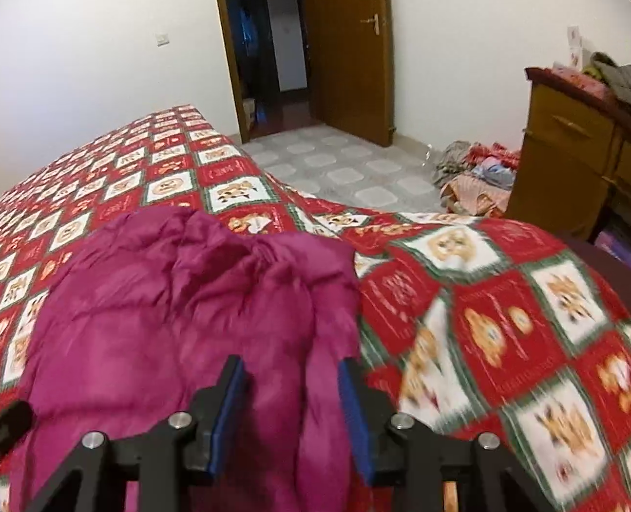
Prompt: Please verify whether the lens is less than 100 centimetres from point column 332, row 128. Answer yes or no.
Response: No

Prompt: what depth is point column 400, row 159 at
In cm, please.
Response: It's about 178.3 centimetres away.

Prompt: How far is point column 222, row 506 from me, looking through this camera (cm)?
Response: That's 7.9 centimetres.

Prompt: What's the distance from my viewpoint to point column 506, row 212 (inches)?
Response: That's 32.8 inches.

